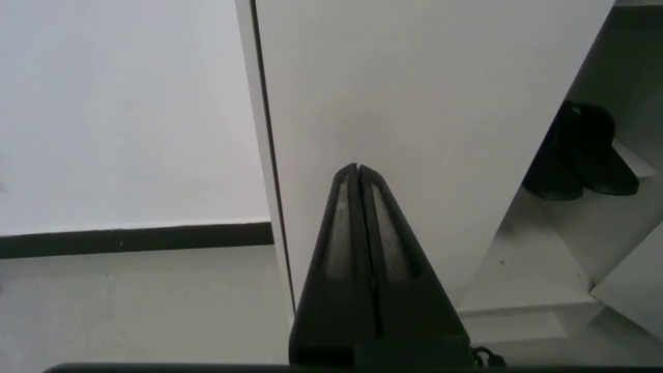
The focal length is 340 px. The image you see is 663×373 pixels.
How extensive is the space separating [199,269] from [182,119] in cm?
34.0

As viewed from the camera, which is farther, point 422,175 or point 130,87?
point 130,87

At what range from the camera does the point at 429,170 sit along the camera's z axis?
1.038 ft

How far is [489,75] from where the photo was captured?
258mm

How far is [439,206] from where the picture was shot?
351 millimetres

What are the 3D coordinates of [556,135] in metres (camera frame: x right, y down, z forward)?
(0.312, -0.075, 0.464)

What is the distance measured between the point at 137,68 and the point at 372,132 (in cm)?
43.1

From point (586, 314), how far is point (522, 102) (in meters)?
0.500

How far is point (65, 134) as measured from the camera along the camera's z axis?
0.585 meters

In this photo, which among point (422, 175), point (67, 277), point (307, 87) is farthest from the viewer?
point (67, 277)

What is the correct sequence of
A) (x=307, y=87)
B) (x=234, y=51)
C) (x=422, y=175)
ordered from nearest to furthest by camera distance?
(x=307, y=87), (x=422, y=175), (x=234, y=51)

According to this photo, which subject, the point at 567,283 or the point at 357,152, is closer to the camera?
the point at 357,152

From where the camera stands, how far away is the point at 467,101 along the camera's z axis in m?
0.271

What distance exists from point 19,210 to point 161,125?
38.8cm

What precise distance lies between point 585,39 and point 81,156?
29.10 inches

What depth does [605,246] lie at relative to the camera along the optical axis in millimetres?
526

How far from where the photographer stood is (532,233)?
24.99 inches

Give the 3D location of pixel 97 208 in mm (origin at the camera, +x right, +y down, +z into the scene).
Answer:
(-477, 39, 698)

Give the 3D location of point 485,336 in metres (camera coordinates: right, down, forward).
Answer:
(0.291, 0.273, 0.632)

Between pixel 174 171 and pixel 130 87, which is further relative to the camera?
pixel 174 171

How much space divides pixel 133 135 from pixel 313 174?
1.468 feet

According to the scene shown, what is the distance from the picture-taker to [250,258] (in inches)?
30.27

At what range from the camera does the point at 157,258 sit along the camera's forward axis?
0.766 m
